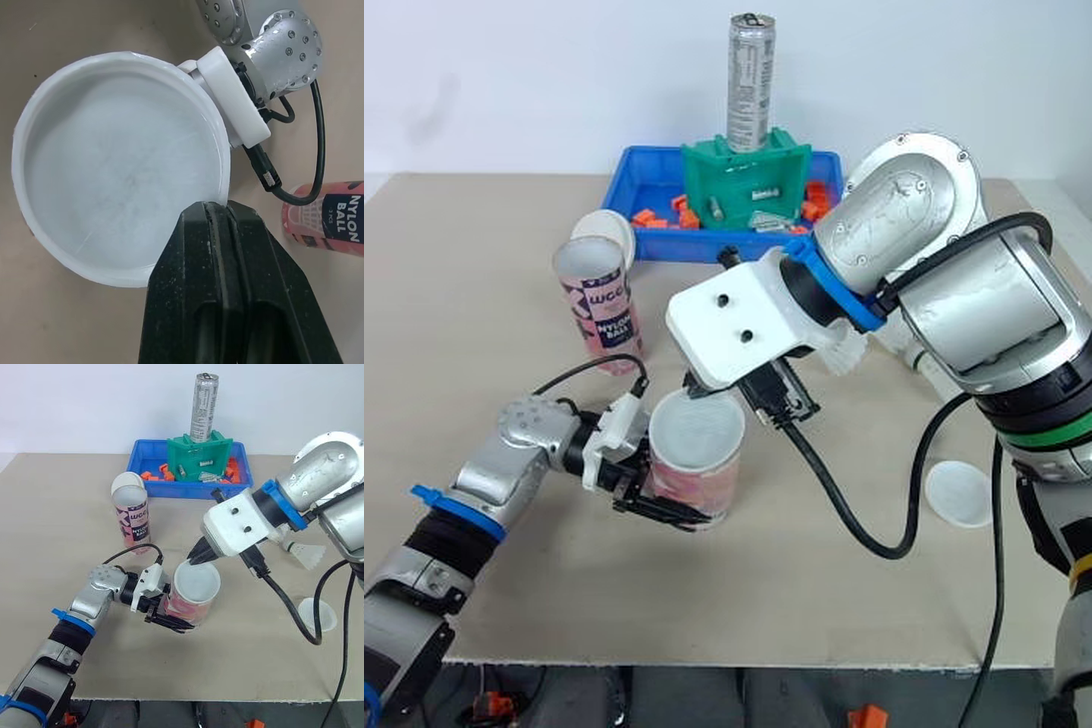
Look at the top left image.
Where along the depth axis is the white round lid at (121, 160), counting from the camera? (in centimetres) 10.8 cm
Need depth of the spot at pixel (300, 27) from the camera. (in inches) 7.7 in
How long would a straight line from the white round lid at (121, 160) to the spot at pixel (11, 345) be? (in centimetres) 17.3 cm
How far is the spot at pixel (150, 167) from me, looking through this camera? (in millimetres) 108 mm
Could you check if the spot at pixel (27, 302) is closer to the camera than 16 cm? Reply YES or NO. NO
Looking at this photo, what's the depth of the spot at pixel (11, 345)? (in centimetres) 19.7 cm
